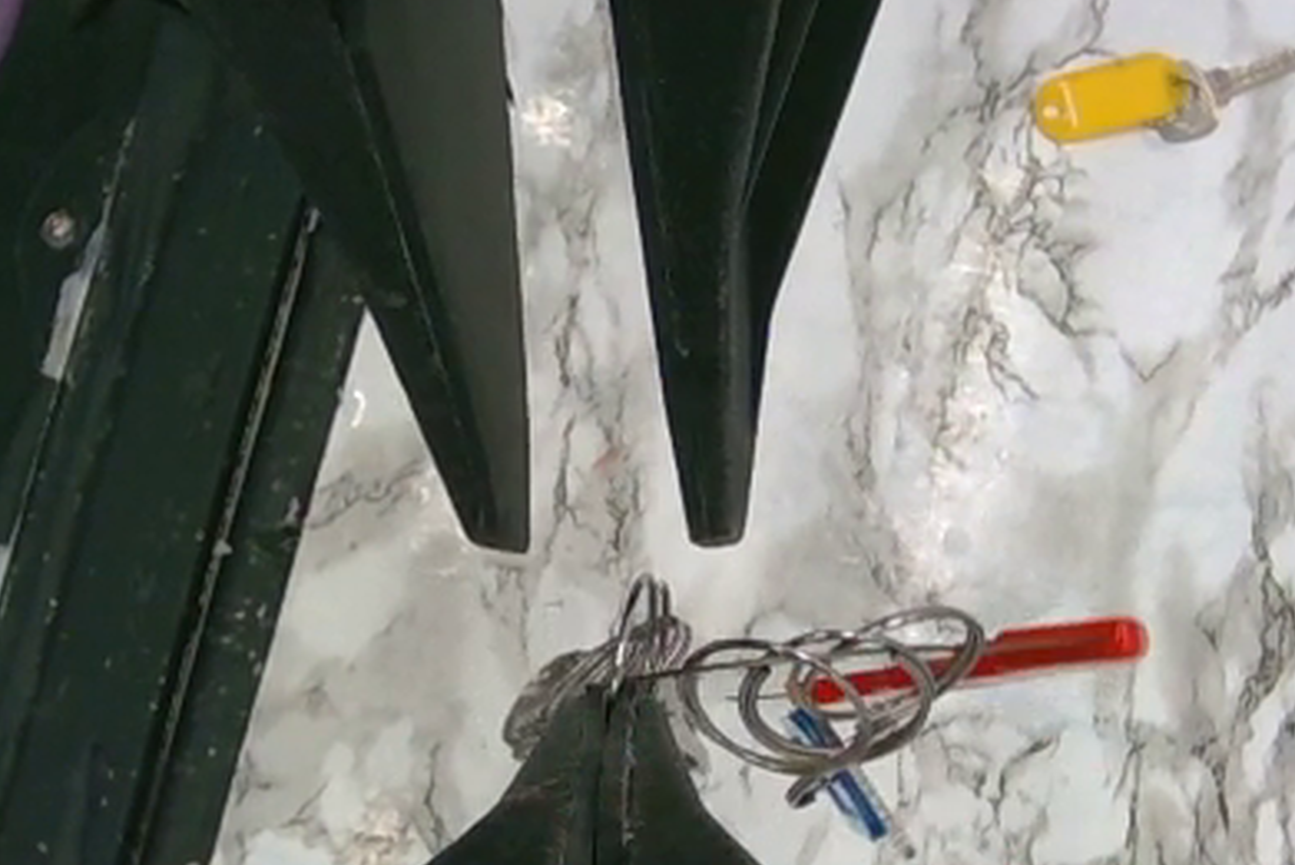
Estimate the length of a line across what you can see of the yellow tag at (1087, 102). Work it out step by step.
True size ≈ 4.8 cm
Endpoints: (1034, 113), (1183, 83)
Apparent size = √((1183 - 1034)² + (113 - 83)²) = 152 px
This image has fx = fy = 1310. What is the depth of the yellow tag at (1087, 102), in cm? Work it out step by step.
Distance = focal length × true size / apparent size = 1310 × 4.8 / 152 = 41.4 cm
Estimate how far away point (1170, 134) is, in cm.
41.7
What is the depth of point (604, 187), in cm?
42.6
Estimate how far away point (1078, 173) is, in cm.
41.8
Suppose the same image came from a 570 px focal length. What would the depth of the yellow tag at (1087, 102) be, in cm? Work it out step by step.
Distance = focal length × true size / apparent size = 570 × 4.8 / 152 = 18.0 cm
